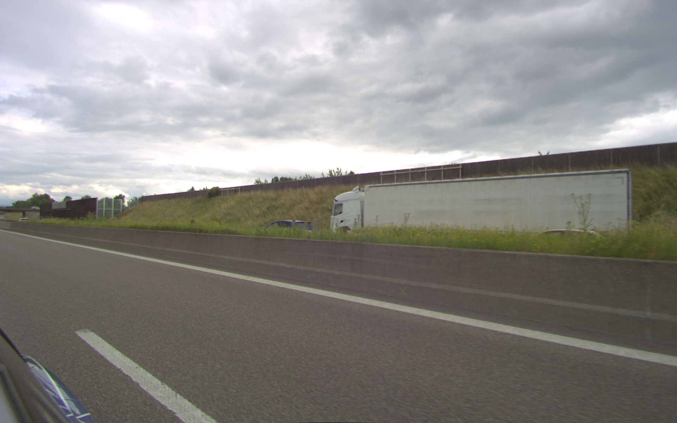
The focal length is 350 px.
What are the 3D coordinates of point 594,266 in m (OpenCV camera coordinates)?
(3.37, 0.71, 4.54)

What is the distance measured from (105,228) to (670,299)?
21.4 m

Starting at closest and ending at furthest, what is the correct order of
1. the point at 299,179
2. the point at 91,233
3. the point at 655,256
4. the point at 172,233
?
the point at 655,256 < the point at 172,233 < the point at 91,233 < the point at 299,179

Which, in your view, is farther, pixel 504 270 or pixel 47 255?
pixel 47 255

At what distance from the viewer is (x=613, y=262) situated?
4418 mm

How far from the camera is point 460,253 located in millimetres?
5733

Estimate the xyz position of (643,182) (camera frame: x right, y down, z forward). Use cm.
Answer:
(1254, -110, 1421)

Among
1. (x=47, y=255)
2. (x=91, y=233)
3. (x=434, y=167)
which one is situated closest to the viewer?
(x=47, y=255)

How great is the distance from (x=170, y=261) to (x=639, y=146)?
35.4 metres

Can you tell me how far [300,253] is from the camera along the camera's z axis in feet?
26.9

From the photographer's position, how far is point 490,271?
17.7ft

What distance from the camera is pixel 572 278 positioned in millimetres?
4734

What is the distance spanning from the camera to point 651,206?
14.0 metres

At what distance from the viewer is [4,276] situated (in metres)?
8.87

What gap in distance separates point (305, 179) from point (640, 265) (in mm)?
61374

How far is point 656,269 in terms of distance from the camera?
4.18m

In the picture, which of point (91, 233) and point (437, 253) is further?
point (91, 233)

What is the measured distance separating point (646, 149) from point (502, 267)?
32.8m

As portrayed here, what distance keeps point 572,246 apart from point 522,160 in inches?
1309

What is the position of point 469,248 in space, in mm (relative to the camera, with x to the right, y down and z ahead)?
(2221, 612, 5754)

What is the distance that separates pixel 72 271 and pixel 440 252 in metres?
9.84

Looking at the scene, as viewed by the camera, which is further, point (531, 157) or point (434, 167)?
point (434, 167)

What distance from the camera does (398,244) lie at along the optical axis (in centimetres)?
690
